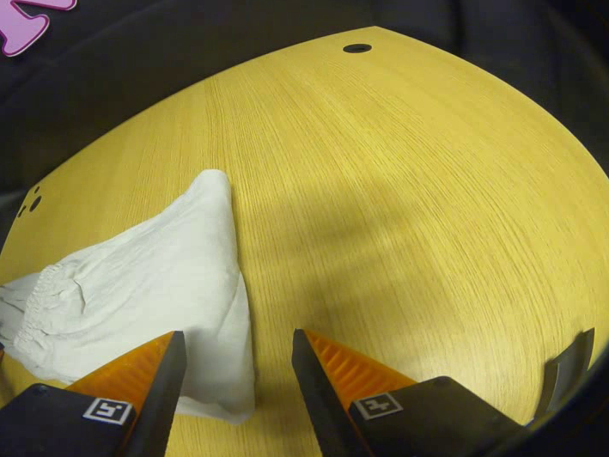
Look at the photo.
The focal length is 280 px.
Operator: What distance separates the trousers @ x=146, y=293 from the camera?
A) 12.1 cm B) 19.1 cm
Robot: B
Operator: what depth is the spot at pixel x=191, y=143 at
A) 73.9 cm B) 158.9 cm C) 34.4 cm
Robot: C
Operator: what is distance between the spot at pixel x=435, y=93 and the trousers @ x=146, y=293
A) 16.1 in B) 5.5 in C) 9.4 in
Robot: A
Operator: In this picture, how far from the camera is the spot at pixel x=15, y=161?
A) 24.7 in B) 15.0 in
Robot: B
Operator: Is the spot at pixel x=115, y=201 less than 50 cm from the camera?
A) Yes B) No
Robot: A
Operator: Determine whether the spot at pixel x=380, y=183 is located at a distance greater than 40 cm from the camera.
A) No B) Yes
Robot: A
